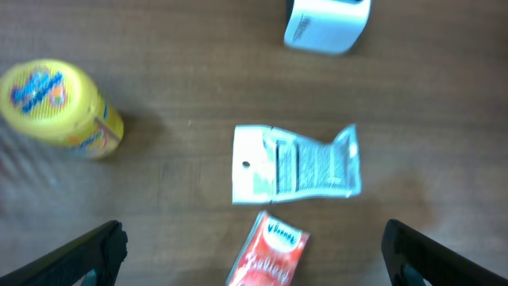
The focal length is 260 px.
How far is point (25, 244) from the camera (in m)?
0.223
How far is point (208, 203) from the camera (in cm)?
26.0
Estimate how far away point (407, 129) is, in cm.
32.9
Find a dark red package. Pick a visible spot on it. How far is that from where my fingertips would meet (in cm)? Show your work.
Where the fingertips would meet: pixel (251, 234), depth ~ 9.5 cm
Dark red package: pixel (272, 249), depth ~ 22.9 cm
Ahead = object depth - fingertip depth = 22.9 - 9.5 = 13.4 cm
Right of the fingertips ~ 1.7 cm
Down from the fingertips ~ 6.1 cm
Distance = sqrt(ahead**2 + right**2 + down**2) = sqrt(13.4**2 + 1.7**2 + 6.1**2) = 14.8 cm
